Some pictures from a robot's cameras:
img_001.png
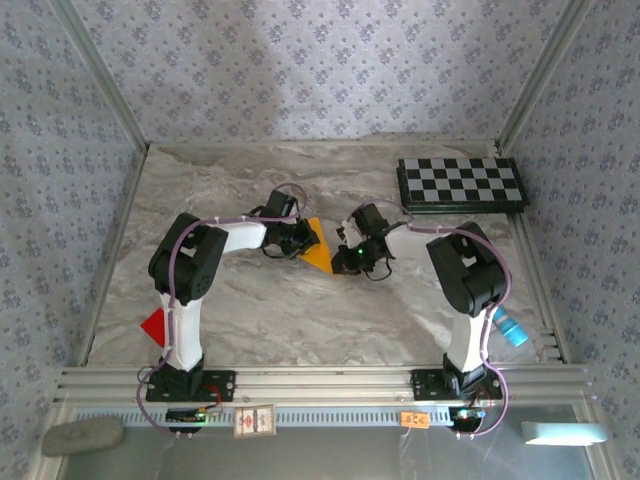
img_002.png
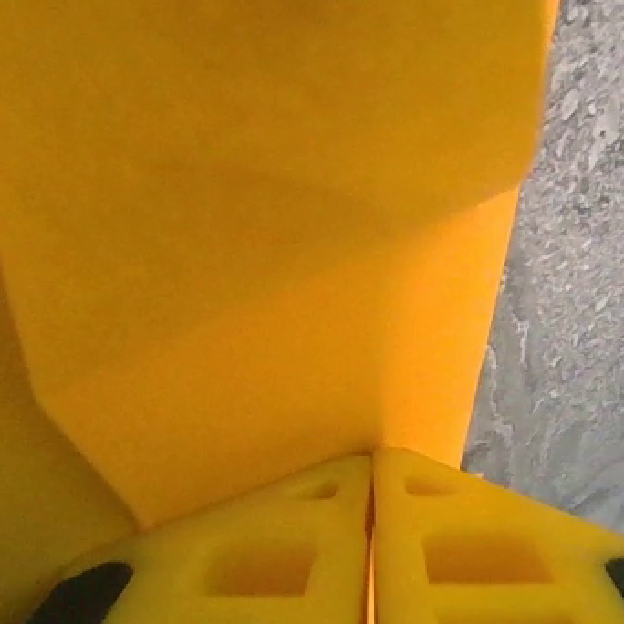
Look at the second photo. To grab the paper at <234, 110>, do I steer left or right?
Left.
